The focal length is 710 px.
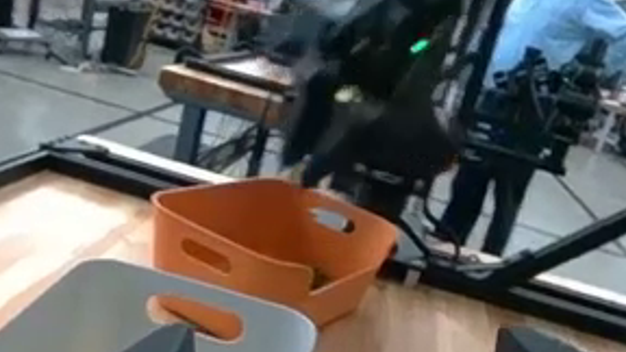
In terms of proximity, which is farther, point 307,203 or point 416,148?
point 307,203

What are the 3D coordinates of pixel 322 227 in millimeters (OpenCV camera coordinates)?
(9, 50, 675)

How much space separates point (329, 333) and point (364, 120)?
177 millimetres

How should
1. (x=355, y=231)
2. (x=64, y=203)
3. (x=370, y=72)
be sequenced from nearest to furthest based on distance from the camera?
(x=370, y=72) < (x=355, y=231) < (x=64, y=203)

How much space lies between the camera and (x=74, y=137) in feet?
2.839

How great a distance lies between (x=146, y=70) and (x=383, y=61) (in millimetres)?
4751

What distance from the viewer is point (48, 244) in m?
0.601

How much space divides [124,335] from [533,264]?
0.488 m

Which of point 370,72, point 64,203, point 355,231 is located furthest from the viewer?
point 64,203

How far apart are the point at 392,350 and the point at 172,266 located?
0.196m

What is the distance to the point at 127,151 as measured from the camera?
893 mm

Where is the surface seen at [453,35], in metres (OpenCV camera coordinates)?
(0.107, -0.106, 0.554)

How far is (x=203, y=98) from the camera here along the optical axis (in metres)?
1.829

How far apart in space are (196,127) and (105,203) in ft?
3.979

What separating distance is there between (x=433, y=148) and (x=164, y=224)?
0.765ft

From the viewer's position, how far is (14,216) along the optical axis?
64.0 centimetres

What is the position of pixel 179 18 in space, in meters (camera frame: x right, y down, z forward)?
(-0.884, -1.028, 4.719)

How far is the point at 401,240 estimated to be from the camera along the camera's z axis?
0.773m

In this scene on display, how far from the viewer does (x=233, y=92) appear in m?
1.822

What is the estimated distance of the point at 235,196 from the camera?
0.641 m

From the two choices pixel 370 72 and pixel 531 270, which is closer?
pixel 370 72

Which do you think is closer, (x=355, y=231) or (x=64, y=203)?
(x=355, y=231)

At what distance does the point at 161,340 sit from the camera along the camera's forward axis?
9.6cm
